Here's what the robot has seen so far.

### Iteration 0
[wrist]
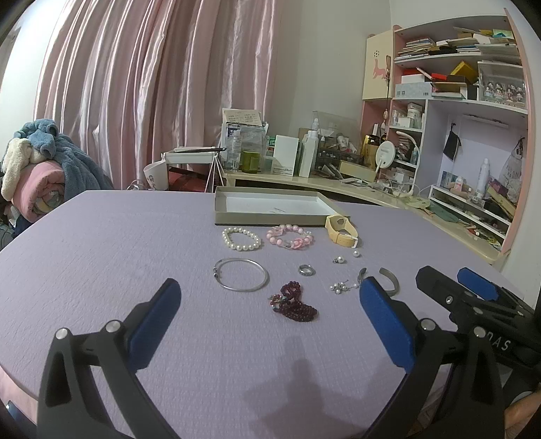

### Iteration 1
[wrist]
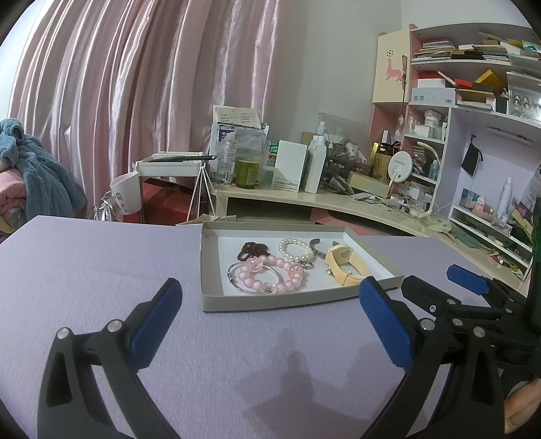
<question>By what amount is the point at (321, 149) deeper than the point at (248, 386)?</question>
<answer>26.1 inches.</answer>
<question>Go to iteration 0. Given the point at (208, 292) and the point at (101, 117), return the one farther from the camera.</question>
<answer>The point at (101, 117).</answer>
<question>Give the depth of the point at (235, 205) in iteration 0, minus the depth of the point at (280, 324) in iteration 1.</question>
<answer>11.8 inches.</answer>
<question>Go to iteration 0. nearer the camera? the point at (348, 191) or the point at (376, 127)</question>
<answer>The point at (348, 191).</answer>
